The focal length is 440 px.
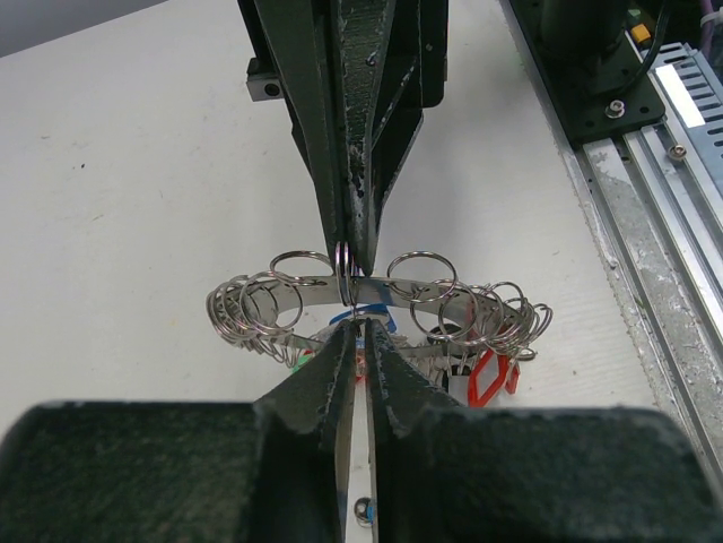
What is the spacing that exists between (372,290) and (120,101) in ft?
1.542

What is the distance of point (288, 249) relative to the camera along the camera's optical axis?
362 mm

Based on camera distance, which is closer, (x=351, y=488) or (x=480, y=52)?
(x=351, y=488)

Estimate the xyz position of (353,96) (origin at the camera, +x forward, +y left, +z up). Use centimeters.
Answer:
(12.3, 0.2, 5.0)

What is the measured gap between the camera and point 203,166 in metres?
0.417

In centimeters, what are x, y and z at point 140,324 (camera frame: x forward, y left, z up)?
(36.7, 18.4, -4.0)

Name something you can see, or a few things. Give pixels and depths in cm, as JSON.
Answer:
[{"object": "red tag", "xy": [489, 377], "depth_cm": 28.8}]

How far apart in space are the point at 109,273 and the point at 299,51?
0.349m

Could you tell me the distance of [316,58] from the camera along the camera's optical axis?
121 mm

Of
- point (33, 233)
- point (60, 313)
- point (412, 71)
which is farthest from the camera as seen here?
point (33, 233)

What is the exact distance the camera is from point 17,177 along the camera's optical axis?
0.472 m

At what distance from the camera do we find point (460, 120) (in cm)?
37.4

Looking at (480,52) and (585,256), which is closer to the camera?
(585,256)

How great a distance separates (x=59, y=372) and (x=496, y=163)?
398 mm

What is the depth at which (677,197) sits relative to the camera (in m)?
0.312

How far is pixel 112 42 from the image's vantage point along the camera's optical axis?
1.730 ft

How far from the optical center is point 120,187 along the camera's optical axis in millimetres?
432

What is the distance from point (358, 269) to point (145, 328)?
0.290m
